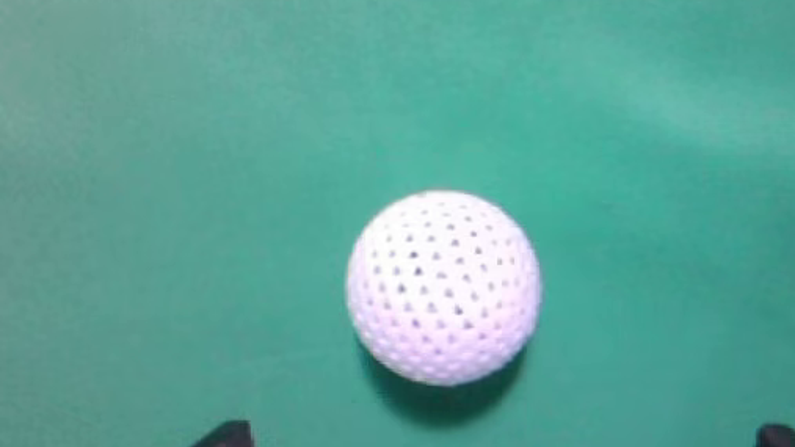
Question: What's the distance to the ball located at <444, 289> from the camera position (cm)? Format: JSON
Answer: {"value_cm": 13.9}

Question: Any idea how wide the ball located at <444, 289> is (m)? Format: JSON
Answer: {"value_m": 0.038}

